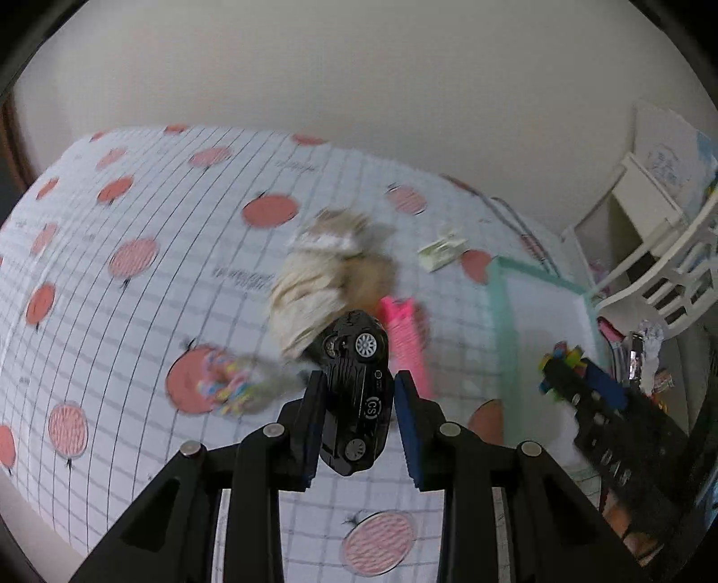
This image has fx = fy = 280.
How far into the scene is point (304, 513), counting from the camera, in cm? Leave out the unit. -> 17.7
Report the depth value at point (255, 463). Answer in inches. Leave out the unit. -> 2.5
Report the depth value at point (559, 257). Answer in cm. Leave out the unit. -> 44.6
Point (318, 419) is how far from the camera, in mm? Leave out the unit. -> 94
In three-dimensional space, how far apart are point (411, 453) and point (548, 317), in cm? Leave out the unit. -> 37.7
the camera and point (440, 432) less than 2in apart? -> No
